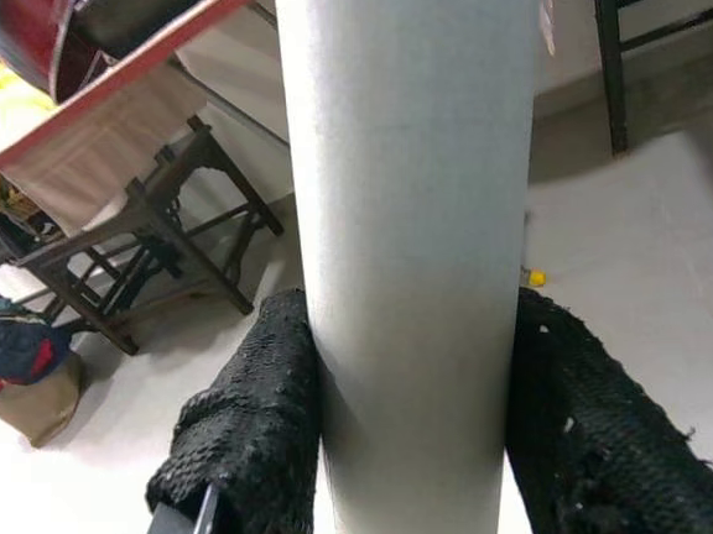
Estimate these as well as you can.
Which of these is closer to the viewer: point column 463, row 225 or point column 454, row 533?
point column 463, row 225

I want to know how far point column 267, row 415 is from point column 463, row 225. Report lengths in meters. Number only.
0.033

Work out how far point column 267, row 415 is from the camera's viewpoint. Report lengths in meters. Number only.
0.062

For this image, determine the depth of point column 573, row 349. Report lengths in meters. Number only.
0.068

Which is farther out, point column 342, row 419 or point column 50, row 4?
point column 50, row 4

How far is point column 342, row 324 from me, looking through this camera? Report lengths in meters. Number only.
0.071

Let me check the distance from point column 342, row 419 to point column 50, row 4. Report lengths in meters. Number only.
0.840

